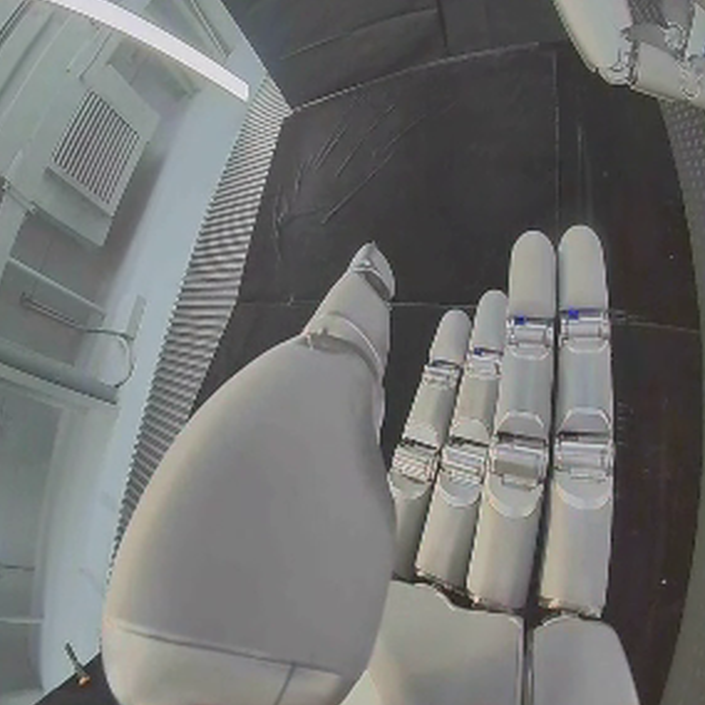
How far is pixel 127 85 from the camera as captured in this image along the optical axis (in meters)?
1.680

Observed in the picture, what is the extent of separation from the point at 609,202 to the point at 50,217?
8.389ft

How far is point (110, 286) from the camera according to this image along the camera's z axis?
1.843m

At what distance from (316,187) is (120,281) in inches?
58.48

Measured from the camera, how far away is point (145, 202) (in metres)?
1.972

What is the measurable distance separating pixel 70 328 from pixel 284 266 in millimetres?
1790

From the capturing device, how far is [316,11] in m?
0.892

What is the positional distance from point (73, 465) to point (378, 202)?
216.8 centimetres

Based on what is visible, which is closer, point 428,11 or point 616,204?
point 616,204

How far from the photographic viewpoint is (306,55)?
3.483 ft

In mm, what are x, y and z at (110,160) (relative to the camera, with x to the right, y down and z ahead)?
(-1502, -995, 1703)

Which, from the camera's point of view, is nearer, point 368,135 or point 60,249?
point 368,135

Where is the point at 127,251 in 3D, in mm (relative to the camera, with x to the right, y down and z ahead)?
(-1412, -530, 1854)

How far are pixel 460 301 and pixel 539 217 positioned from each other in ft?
0.807

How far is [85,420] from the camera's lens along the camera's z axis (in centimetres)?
171.2

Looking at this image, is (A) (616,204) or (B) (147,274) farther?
(B) (147,274)

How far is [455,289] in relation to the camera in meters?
0.764

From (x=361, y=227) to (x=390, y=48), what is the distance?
52.4 cm

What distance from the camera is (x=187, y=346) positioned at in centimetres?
131.2

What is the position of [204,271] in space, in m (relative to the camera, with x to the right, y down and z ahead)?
(-0.633, -0.285, 1.380)

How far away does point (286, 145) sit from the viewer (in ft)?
4.229

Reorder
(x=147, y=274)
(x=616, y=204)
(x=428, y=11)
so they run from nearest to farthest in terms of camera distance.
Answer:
(x=616, y=204) < (x=428, y=11) < (x=147, y=274)

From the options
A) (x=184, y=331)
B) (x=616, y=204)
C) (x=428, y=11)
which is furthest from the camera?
(x=184, y=331)
